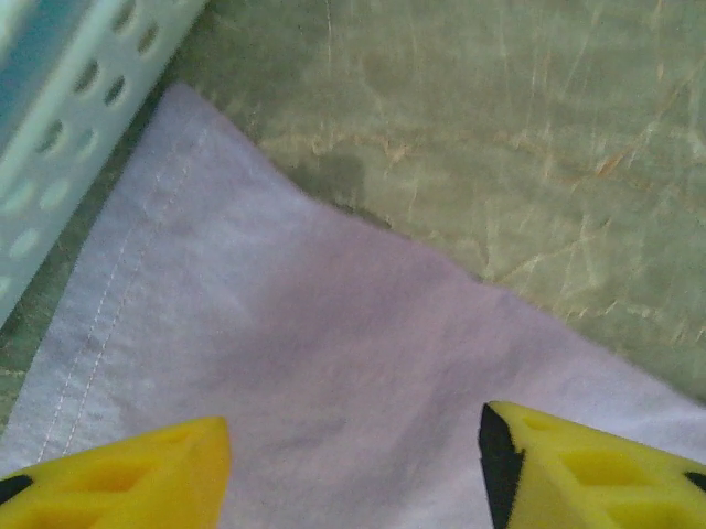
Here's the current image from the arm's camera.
Does the cloth at (x=228, y=297) appear on the left or right relative to the tool tip? Tell me briefly.
I'm going with left.
Along the viewing direction, how far away is the cloth at (x=228, y=297) in cm? Round it. Tell me briefly.
Around 14 cm.
